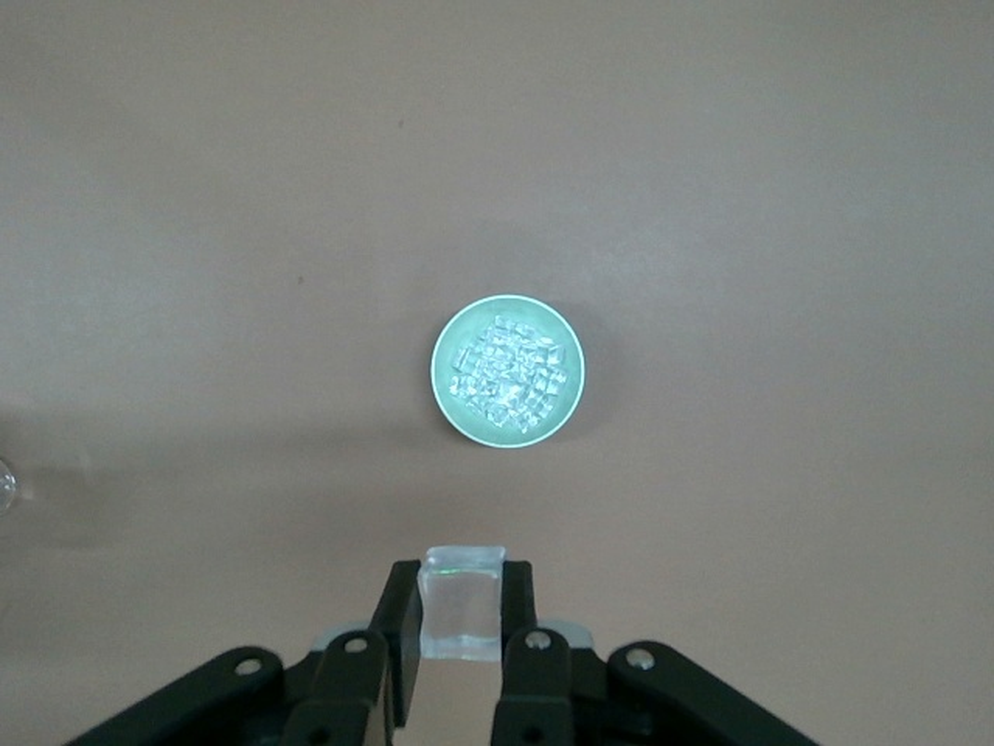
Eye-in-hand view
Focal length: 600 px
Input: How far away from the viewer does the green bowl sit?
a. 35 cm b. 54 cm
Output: b.
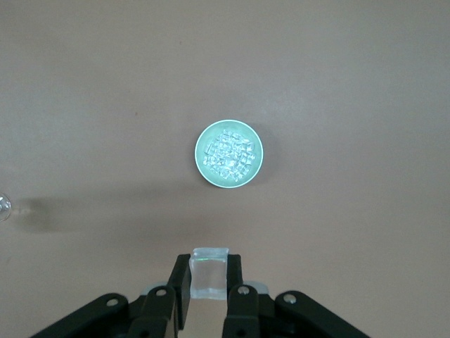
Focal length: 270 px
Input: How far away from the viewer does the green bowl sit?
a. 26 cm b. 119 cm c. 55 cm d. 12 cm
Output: c.
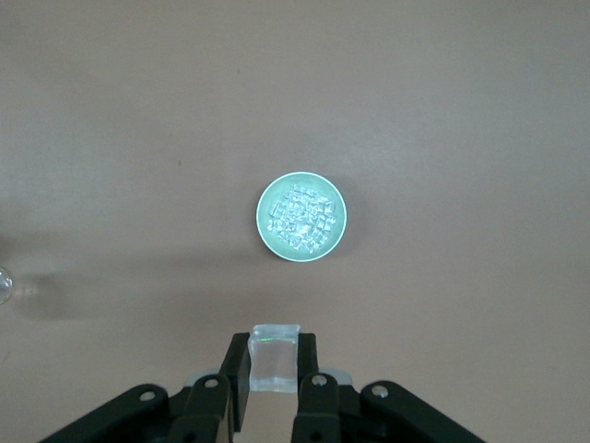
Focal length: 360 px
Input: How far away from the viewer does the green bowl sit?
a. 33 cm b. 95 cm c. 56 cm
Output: c.
